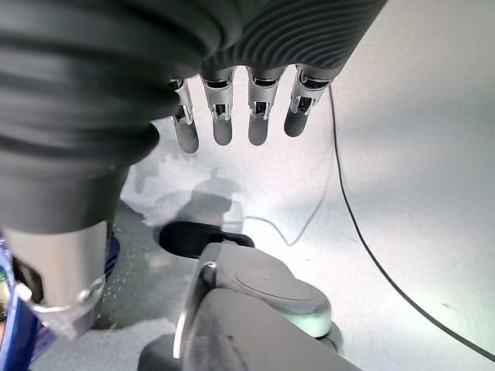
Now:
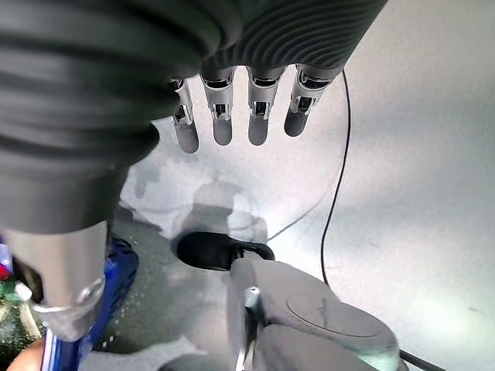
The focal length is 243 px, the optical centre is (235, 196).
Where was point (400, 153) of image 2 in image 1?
[382, 151]
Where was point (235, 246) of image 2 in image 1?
[215, 236]
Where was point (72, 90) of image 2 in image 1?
on the gripper
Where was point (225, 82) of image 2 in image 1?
on the gripper
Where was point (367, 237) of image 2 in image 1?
[346, 232]
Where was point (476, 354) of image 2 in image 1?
[449, 349]
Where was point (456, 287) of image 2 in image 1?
[431, 284]
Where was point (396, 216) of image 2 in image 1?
[375, 213]
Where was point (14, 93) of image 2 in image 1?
on the gripper
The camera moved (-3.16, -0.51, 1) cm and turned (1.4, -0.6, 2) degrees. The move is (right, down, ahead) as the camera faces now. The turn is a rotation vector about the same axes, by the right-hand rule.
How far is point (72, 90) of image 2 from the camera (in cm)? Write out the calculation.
Same point in image 1: it moves with the camera, so can't triangulate
Depth by eye ≈ 3.8 cm
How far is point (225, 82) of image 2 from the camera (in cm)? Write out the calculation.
Same point in image 1: it moves with the camera, so can't triangulate
Depth by eye ≈ 12.1 cm
